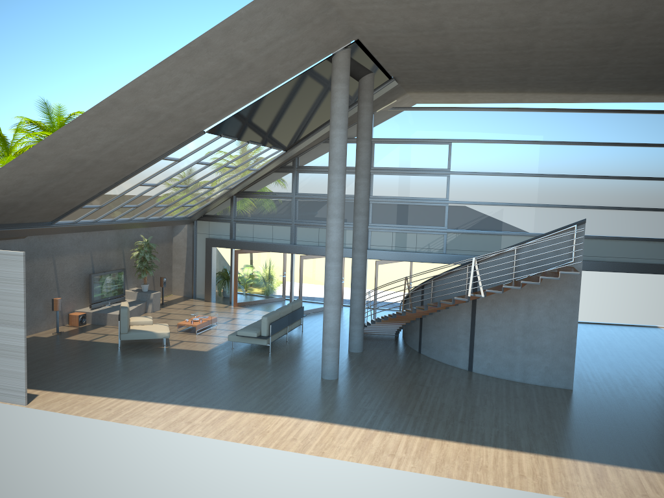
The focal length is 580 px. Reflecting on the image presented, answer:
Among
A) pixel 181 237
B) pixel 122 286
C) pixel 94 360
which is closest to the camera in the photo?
pixel 94 360

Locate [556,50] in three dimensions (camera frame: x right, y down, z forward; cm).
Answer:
(470, -416, 1207)

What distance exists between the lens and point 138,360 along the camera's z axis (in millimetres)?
13255

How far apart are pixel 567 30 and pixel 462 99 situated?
7.72 meters

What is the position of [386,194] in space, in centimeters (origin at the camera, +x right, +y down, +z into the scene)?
(170, -170, 1807)

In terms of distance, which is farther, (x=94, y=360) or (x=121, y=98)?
(x=94, y=360)

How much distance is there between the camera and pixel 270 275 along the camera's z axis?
68.0ft

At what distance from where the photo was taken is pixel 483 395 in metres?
11.7

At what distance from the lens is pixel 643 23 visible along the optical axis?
10.0m

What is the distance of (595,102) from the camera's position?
17.9 metres

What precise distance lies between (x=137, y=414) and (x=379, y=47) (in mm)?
8722

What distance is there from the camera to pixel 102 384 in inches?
455

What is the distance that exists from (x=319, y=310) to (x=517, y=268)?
8.46m

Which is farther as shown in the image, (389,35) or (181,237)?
(181,237)

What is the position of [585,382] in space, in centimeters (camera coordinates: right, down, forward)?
(561, 297, 1274)

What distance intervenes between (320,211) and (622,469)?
1210 cm

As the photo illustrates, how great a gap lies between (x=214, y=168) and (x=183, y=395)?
22.5 feet

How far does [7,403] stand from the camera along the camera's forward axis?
34.1 feet

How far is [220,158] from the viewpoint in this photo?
1508 cm

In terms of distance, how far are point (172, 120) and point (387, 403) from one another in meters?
6.93

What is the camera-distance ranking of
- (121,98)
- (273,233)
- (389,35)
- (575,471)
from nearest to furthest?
(575,471) → (121,98) → (389,35) → (273,233)

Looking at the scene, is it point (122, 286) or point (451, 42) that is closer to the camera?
point (451, 42)

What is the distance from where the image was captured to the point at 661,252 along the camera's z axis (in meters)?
17.0
